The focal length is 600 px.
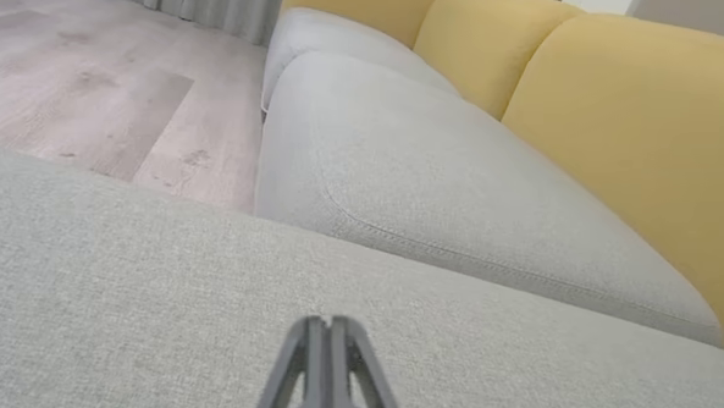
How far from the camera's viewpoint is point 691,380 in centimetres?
41.2

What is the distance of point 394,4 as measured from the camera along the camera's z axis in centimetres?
281.3

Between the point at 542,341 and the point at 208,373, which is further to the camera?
the point at 542,341

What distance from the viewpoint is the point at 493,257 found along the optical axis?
651 mm

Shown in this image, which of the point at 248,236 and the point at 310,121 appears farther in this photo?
the point at 310,121

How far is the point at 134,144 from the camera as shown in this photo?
4.965 feet

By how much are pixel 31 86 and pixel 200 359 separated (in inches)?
64.97

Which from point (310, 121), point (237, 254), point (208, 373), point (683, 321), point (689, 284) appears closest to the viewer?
point (208, 373)

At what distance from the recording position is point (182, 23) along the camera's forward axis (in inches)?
131.52

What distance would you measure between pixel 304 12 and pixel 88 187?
90.12 inches

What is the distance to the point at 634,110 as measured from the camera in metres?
1.18

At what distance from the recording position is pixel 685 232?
3.076 ft

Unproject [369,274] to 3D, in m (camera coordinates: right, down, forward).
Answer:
(0.004, 0.047, 0.400)

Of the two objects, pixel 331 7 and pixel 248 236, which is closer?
pixel 248 236

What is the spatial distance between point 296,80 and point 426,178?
2.158 feet

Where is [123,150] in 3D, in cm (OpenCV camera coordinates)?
(-57.7, -12.8, 143.9)

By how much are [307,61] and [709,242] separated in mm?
915

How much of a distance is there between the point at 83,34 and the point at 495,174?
6.770 feet

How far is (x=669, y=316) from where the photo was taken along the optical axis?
70.9 centimetres

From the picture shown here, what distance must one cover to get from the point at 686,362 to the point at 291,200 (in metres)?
0.46

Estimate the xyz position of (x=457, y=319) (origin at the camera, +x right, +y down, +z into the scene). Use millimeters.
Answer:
(60, 73, 374)

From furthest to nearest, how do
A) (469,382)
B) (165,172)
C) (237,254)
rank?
(165,172) → (237,254) → (469,382)

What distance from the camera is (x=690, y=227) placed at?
933 mm
